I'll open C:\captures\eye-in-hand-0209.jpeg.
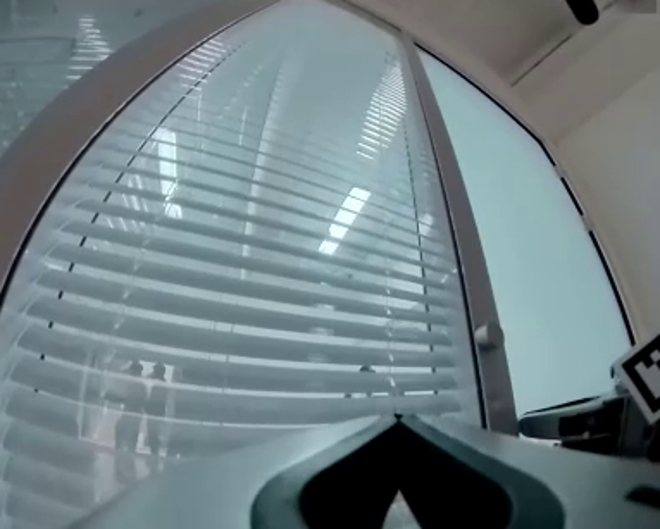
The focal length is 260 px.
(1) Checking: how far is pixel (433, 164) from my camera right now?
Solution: Approximately 37.4 cm.
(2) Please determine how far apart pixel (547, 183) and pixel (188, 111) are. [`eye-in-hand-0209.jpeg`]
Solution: Approximately 112.9 cm.
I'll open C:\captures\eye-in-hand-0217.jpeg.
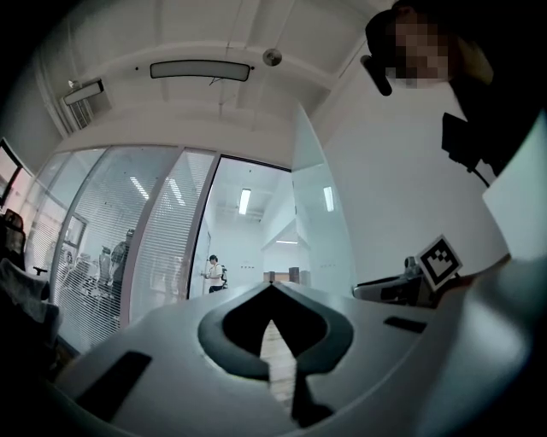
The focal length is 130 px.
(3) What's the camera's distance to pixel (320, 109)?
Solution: Approximately 174.1 cm.
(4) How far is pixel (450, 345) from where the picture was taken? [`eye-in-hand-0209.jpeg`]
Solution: Approximately 22.6 cm.
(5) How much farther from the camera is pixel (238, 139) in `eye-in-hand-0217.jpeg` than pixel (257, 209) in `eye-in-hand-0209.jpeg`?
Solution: 122.0 cm.
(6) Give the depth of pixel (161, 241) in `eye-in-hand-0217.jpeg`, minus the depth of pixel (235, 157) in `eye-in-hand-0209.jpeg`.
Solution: 52.2 cm.
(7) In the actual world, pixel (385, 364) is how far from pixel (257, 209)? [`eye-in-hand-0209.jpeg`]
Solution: Approximately 17.6 cm.
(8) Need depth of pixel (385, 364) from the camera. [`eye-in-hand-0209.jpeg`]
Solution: Approximately 20.3 cm.
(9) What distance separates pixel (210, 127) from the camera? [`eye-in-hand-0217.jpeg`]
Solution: Approximately 141.8 cm.
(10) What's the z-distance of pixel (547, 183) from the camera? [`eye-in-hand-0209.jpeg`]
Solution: Approximately 77.7 cm.
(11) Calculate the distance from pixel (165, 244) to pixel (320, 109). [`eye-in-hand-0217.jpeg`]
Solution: Approximately 277.1 cm.
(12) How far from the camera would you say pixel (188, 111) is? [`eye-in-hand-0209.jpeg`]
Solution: Approximately 26.0 cm.
